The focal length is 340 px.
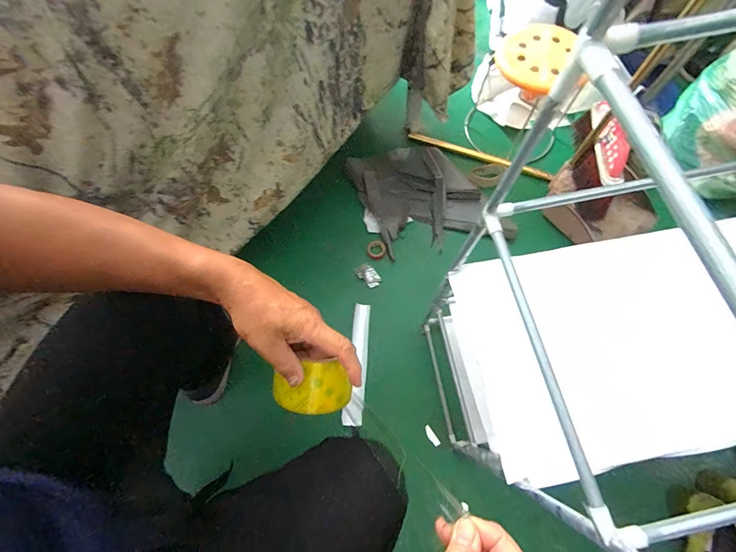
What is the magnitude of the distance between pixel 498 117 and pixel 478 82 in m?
0.122

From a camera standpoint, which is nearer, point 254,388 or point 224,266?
point 224,266

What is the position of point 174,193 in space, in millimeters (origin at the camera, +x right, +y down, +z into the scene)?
(-342, -147, 597)

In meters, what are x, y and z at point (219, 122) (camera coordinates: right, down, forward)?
(-0.248, -0.256, 0.563)

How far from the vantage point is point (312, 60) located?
58.4cm

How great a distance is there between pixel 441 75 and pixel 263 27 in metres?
0.386

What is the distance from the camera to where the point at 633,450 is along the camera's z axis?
40.3 centimetres

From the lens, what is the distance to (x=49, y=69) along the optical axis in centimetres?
37.5

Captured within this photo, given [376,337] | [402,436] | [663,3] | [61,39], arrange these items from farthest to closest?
[663,3], [376,337], [402,436], [61,39]

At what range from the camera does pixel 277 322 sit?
12.90 inches

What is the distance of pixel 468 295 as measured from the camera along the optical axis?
793mm

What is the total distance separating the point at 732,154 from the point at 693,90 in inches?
8.03

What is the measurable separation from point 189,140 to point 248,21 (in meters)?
0.195

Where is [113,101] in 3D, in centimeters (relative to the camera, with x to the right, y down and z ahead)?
(-33.1, -22.7, 43.8)

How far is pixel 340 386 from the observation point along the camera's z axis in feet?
1.257

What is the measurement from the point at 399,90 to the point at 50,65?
80.4 centimetres

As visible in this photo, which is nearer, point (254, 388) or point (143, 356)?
point (143, 356)

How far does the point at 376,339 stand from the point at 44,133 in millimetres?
695

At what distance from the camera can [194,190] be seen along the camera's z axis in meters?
0.615

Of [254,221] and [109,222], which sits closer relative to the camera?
[109,222]

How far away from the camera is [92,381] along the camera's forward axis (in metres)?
0.676

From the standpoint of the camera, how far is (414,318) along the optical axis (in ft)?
2.864

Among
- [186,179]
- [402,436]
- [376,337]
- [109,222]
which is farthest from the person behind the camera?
[376,337]
